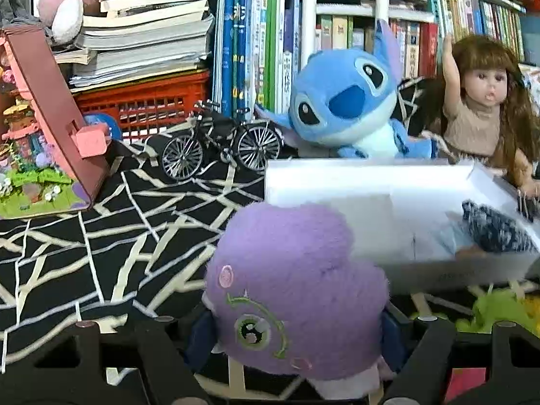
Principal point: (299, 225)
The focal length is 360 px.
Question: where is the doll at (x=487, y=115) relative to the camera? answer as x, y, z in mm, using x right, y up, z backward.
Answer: (284, 150, -476)

